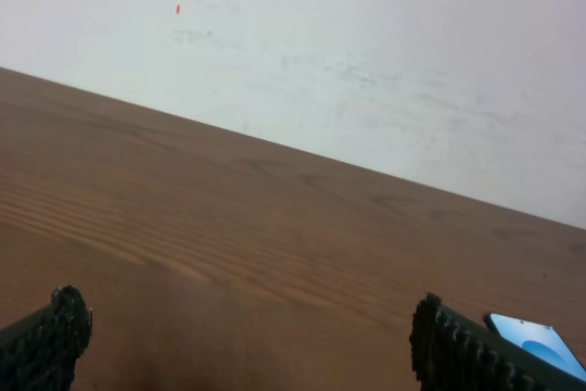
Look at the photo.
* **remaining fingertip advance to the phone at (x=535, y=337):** 18.2 centimeters
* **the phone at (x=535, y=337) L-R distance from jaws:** 28.7 centimeters right
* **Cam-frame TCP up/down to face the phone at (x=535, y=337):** Down
